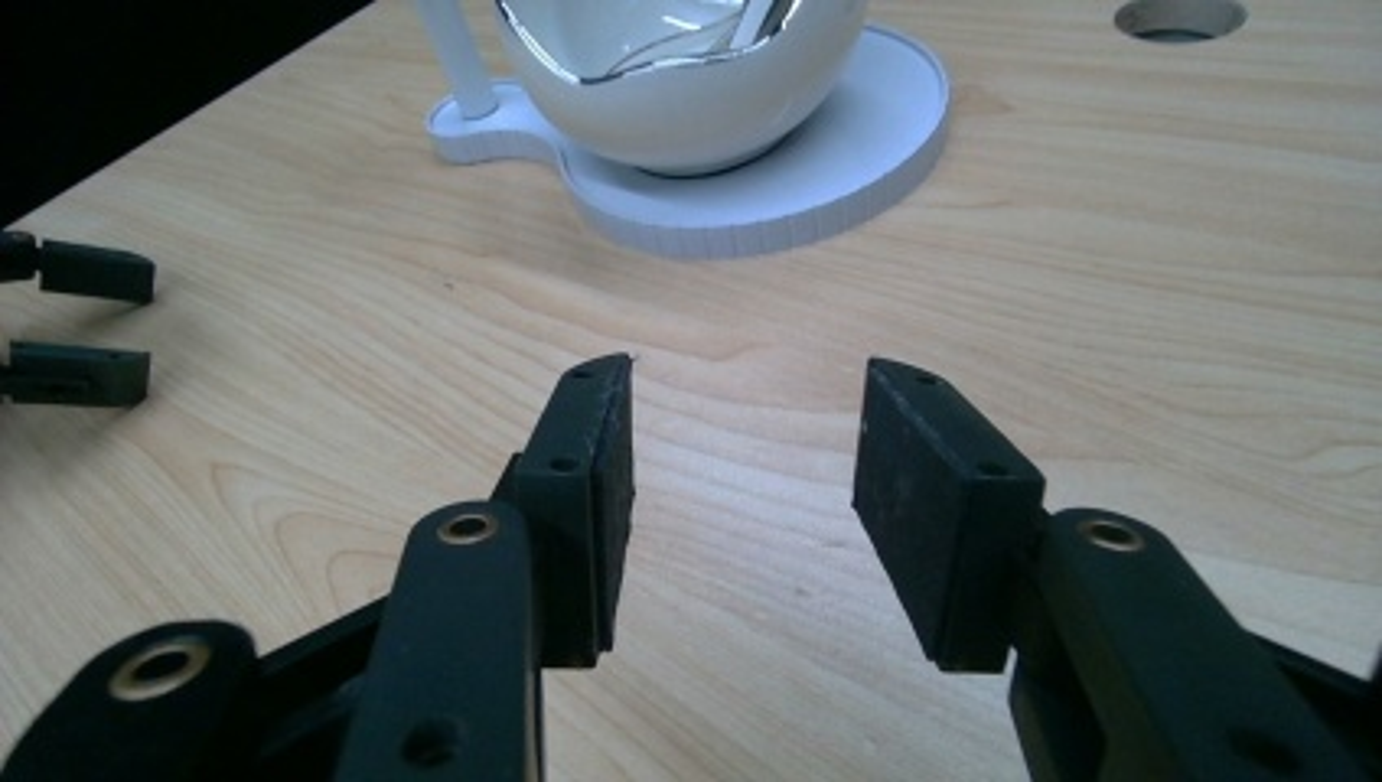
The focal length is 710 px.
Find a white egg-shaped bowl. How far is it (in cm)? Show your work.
Pixel: (679, 115)
Edges: (523, 87), (829, 87)
Span in the image = 829 − 523 = 306 px
True span ≈ 10.8 cm
Depth = focal length × true span ÷ span in the image = 710 × 10.8 ÷ 306 = 25.1 cm
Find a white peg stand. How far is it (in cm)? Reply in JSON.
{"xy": [852, 161], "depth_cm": 26.6}
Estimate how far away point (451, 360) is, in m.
0.264
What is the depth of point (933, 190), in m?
0.268
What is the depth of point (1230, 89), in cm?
27.2
